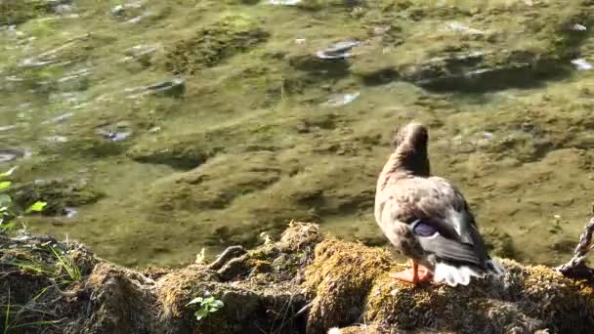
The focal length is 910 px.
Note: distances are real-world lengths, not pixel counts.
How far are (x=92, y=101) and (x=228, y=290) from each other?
3748 mm

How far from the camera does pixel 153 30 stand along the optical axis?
324 inches

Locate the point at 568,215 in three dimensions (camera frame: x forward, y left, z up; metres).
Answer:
(5.40, -1.61, -0.29)

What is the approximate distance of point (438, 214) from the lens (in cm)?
353

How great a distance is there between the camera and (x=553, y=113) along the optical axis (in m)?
6.44

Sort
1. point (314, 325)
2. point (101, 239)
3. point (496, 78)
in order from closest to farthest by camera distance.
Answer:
point (314, 325)
point (101, 239)
point (496, 78)

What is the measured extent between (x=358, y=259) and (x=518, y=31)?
4.43 meters

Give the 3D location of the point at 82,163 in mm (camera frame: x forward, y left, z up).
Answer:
(6219, 1465, 23)

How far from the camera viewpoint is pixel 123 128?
664 centimetres

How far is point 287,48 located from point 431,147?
2.03m

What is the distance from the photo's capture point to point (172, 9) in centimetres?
870

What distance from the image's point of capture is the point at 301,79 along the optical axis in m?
7.14

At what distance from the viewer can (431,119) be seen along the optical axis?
6.46 m

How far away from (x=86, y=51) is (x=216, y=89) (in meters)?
1.52

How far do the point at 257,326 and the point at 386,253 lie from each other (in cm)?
73

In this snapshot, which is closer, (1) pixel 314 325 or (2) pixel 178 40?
(1) pixel 314 325

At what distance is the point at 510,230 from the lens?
5.29 metres

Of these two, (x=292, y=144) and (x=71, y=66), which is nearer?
(x=292, y=144)

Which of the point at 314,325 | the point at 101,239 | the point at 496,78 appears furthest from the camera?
the point at 496,78

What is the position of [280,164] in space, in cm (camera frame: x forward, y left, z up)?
(607, 11, 2)

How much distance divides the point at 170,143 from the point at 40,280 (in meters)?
2.81

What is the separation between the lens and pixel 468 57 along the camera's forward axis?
7293 mm

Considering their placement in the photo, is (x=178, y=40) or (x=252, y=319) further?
(x=178, y=40)
